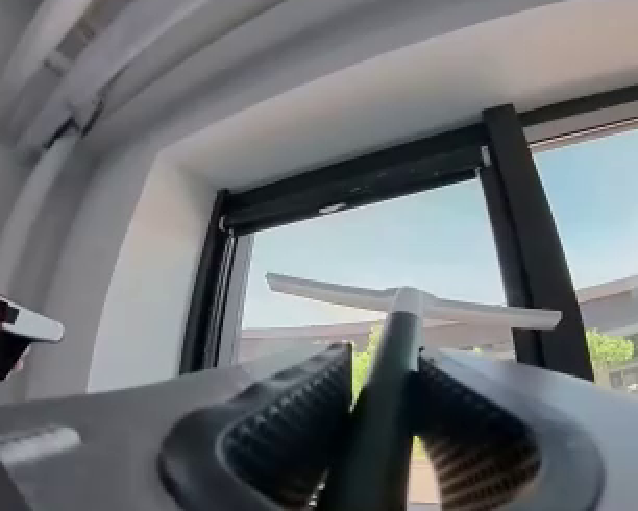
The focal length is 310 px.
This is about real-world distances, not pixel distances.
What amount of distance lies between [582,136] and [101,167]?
1.663 metres

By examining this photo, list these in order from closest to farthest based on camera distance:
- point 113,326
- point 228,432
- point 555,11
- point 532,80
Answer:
point 228,432
point 555,11
point 532,80
point 113,326

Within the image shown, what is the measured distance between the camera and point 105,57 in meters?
0.788

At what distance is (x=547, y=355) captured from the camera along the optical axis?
1.403 feet

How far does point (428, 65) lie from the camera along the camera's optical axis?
0.559 m

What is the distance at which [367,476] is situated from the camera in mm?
86

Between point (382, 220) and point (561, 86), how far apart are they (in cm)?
57.4

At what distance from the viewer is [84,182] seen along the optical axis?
128.4 cm

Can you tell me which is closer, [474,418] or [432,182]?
[474,418]

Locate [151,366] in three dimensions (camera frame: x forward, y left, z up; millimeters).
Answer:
(846, 457, -306)

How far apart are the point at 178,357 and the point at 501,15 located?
1154 millimetres

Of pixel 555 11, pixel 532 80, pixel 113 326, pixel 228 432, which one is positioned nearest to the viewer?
pixel 228 432

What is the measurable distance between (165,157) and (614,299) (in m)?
1.189

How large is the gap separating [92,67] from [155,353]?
0.879 meters

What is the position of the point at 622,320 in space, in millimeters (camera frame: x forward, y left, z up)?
(439, -552, -149)

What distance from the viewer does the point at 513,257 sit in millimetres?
517

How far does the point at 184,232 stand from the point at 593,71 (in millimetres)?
1194

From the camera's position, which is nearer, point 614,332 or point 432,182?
point 614,332

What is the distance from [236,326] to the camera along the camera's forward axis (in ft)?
3.280

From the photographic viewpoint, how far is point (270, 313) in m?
0.982

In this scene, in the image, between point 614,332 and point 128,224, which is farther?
point 128,224

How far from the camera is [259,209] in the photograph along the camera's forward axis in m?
0.958

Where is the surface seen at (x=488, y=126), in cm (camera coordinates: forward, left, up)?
(61.2, -38.1, 28.7)
